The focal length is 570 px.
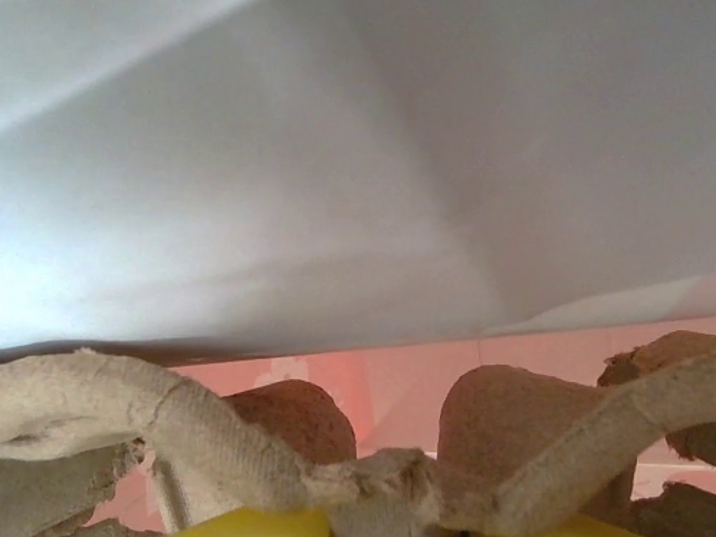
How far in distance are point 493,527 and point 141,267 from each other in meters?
0.052

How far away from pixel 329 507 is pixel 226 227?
3.5 centimetres

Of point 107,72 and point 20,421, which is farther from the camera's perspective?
point 20,421

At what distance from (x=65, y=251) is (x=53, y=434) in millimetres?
30

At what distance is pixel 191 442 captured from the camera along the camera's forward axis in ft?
0.222

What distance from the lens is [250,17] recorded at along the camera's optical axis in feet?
0.156

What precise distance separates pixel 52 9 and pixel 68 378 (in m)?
0.044

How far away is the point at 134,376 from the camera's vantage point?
70mm

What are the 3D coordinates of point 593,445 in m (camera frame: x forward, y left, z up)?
(0.061, -0.026, -0.020)

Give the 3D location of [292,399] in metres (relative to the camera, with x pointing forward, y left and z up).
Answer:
(0.091, 0.010, -0.021)

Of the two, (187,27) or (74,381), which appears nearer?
(187,27)

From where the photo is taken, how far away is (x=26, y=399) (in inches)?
2.92

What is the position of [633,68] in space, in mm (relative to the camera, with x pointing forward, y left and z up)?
(49, -24, 18)

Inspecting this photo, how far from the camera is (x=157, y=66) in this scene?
51 mm

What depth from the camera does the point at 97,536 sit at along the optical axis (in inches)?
4.48

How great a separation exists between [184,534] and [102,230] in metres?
0.038

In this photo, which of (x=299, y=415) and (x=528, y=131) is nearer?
(x=528, y=131)

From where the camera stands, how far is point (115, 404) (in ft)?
0.230

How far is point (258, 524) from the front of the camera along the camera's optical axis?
0.071 m

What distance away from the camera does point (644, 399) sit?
62 millimetres
